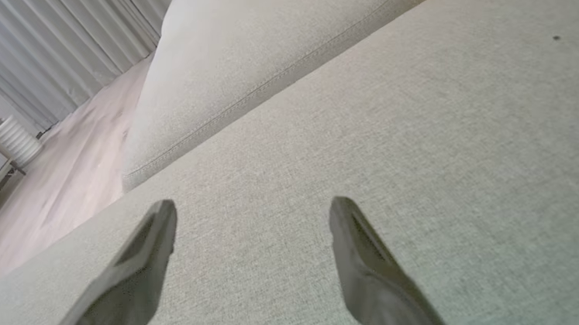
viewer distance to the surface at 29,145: 296.6 cm
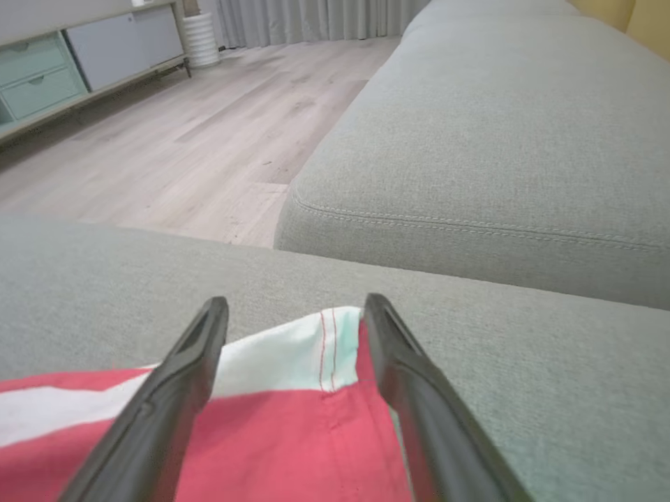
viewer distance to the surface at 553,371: 16.5 cm
